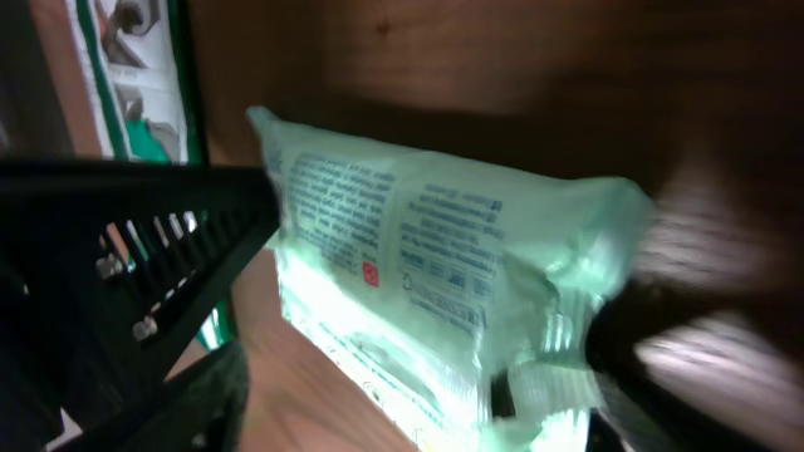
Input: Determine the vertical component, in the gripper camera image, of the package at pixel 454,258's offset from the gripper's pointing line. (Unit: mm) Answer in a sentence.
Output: You need 29 mm up.
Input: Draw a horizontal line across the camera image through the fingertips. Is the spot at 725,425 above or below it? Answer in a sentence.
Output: In the camera image, the spot at 725,425 is below the fingertips.
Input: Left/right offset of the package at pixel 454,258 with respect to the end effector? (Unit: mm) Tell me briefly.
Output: Probably 12 mm to the right.
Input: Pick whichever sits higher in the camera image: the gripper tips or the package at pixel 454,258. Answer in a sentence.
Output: The package at pixel 454,258 is higher in the camera image.
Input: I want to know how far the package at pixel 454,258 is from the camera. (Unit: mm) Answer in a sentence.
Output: The package at pixel 454,258 sits about 87 mm away.
